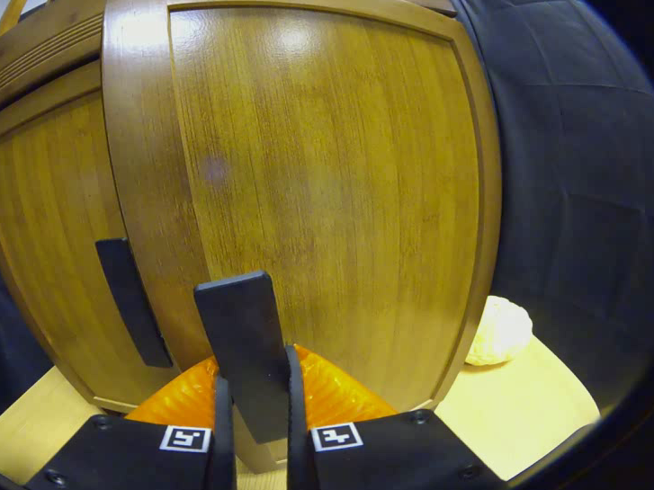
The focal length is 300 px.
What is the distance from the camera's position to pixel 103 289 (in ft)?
0.687

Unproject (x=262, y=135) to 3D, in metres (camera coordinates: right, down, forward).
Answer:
(-0.035, -0.071, 0.149)

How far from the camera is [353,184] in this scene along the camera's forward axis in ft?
0.612

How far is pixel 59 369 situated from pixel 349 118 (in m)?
0.482

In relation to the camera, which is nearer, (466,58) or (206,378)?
(206,378)

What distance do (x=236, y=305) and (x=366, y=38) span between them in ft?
0.690

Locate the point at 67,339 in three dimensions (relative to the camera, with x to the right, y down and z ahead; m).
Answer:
(-0.296, 0.142, 0.220)

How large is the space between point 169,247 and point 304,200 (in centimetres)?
8.7

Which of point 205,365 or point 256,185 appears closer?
point 205,365

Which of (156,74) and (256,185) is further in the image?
(256,185)

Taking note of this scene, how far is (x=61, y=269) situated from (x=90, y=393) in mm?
255

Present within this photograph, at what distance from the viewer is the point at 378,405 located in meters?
0.093

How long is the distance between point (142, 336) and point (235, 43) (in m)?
0.271

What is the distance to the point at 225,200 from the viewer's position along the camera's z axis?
0.485 feet

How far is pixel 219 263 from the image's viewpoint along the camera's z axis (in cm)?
15.4

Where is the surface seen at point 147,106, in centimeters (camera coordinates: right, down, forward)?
(-8.4, -7.7, 10.3)

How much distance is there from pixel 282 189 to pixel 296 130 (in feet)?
0.135

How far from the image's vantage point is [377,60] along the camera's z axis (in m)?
0.164

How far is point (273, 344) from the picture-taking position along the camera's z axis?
125 millimetres

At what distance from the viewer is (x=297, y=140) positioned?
16.0cm

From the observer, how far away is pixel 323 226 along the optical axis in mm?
187
